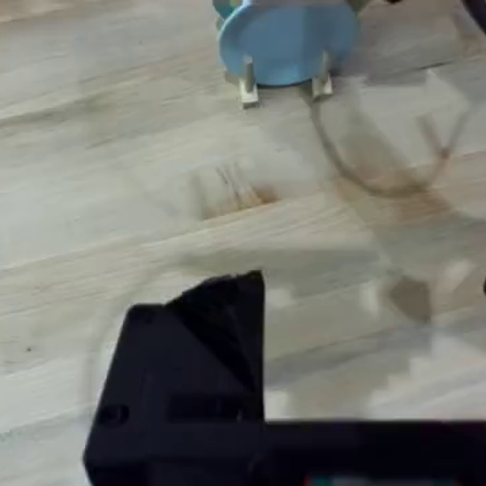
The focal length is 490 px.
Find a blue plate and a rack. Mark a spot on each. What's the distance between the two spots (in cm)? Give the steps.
Blue plate: pixel (289, 31), depth: about 38.1 cm
Rack: pixel (285, 61), depth: about 41.8 cm
Gap across the image: about 0.9 cm
Depth gap = 41.8 - 38.1 = 3.7 cm
Distance = sqrt(gap across the image^2 + depth gap^2) = sqrt(0.9^2 + 3.7^2) = 3.8 cm
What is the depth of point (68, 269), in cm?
44.7
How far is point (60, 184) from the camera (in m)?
0.453
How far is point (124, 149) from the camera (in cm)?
45.6
